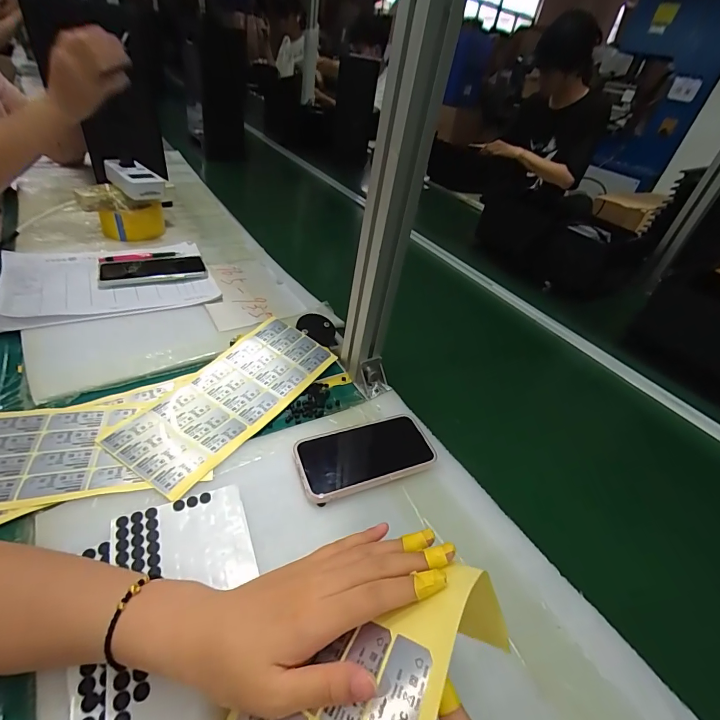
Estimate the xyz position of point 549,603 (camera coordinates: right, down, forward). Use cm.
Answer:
(16.6, 21.3, 34.0)

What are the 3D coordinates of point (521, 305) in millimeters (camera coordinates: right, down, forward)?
(331, -111, 795)

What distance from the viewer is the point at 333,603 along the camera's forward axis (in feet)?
0.765

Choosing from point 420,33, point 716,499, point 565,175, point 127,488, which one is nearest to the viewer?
point 420,33

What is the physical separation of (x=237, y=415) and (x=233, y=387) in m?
0.047

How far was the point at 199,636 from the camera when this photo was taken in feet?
0.765

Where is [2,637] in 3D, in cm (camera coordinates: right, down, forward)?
(-22.5, 17.4, 24.4)

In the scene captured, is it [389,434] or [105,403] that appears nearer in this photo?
[105,403]

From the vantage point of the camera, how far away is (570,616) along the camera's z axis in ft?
1.099

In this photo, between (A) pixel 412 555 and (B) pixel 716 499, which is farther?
(B) pixel 716 499

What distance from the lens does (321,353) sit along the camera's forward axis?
0.553 meters

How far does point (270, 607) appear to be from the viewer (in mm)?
241

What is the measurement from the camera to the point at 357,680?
0.675ft

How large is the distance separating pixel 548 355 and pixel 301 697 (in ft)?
2.201

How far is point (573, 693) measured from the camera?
0.980 ft

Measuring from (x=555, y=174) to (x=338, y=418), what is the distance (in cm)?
149.5

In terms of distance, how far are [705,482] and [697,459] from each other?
0.035 meters

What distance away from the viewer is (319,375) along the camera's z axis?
0.527m

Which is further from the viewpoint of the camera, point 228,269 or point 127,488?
point 228,269

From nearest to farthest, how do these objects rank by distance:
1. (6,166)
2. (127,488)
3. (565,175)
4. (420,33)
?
(420,33) → (127,488) → (6,166) → (565,175)

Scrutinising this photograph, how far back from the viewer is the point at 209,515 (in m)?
0.360

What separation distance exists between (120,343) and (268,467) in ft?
0.948

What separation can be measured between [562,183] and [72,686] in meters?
1.841
